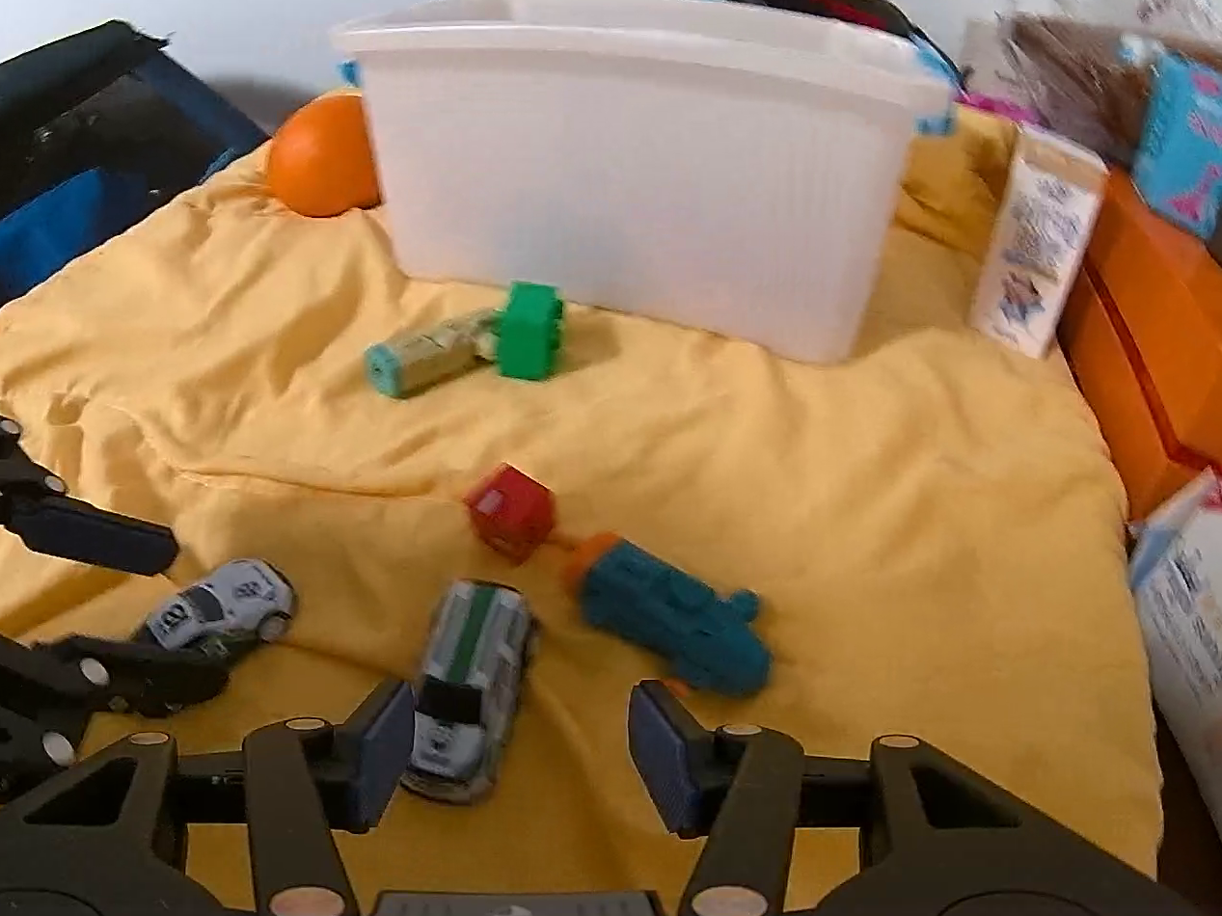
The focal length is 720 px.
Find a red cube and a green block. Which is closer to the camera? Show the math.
Red cube: pixel (512, 508), depth ~ 21.7 cm
Green block: pixel (533, 312), depth ~ 27.9 cm
Compare the depths: 21.7 < 27.9
Answer: red cube
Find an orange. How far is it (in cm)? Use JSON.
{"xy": [319, 169], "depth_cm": 39.2}
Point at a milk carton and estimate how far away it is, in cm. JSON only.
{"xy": [1053, 195], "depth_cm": 25.2}
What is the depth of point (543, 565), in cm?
22.3
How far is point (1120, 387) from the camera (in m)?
0.25
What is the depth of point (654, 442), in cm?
26.3
